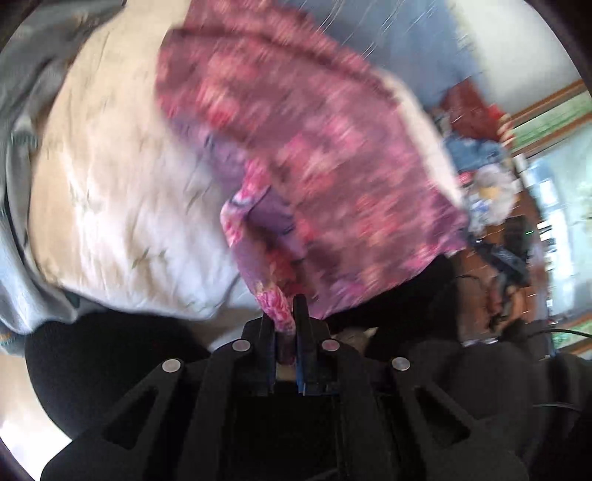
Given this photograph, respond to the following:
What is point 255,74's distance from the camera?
0.633ft

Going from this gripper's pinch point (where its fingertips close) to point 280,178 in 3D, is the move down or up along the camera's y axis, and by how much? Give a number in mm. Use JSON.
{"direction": "up", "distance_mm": 89}

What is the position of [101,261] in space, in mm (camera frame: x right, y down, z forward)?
(-123, 11, 112)

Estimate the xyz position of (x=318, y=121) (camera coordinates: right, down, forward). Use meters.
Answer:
(0.033, -0.137, 0.226)

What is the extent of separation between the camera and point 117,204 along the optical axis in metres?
0.122

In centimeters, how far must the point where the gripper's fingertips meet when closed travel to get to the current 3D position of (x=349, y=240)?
11.6

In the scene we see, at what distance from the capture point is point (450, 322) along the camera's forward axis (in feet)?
0.964

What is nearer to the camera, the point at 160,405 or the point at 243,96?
the point at 160,405

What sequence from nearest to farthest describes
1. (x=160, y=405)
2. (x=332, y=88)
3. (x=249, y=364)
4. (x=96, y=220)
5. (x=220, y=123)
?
(x=160, y=405) → (x=249, y=364) → (x=96, y=220) → (x=220, y=123) → (x=332, y=88)

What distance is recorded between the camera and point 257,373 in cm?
7.2

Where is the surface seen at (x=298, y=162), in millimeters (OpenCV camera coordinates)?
(8, -74, 197)

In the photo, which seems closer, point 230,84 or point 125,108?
point 125,108

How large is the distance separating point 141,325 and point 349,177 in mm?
237

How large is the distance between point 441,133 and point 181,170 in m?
0.924

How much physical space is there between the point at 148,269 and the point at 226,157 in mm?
93

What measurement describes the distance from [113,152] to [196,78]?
102mm

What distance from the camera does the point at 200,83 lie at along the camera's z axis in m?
0.157

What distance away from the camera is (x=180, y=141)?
0.146m

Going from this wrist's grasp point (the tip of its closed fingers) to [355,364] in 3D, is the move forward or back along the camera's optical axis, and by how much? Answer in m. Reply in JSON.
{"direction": "back", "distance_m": 0.064}

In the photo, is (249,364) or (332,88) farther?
(332,88)

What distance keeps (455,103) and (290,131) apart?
85.0 cm

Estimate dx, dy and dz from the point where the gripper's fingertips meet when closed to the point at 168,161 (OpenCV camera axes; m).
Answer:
(-0.086, -0.094, 0.010)

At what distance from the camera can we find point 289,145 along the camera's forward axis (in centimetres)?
19.6

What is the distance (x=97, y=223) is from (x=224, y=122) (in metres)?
0.125

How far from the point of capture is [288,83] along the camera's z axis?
0.708 ft

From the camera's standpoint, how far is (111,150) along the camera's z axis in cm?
11.9

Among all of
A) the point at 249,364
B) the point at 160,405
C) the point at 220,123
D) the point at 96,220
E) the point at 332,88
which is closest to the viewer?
the point at 160,405
